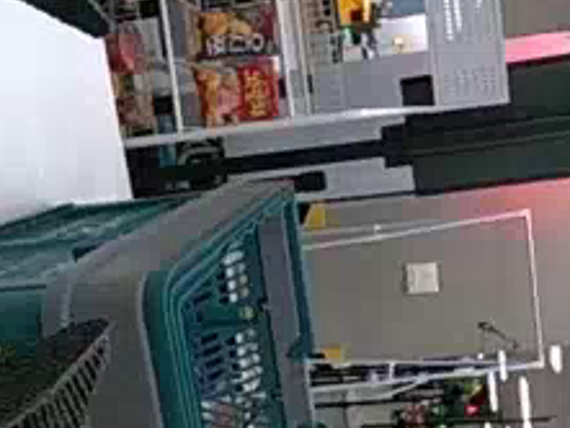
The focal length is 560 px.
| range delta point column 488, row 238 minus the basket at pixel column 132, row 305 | 1.93 metres |
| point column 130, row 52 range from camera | 1.57 metres |
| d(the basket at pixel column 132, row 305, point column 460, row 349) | 2.25 metres |
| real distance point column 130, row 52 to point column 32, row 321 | 1.42 metres |
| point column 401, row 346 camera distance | 2.36 metres |
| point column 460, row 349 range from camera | 2.30 metres |
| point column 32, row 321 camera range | 0.28 metres |
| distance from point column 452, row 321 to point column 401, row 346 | 0.24 metres |
